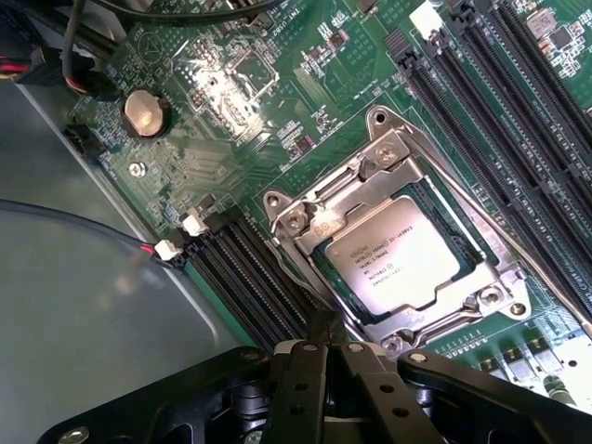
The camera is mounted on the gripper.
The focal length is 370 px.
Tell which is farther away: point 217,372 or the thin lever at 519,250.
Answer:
The thin lever at 519,250 is the farther one.
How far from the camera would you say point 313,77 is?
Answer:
Looks like 14.5 centimetres.
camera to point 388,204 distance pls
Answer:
I'd estimate 14.4 centimetres.
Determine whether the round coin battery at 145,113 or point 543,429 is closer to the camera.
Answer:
Point 543,429.
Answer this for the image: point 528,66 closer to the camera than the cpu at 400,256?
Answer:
Yes
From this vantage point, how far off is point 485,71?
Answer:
About 12.5 centimetres.
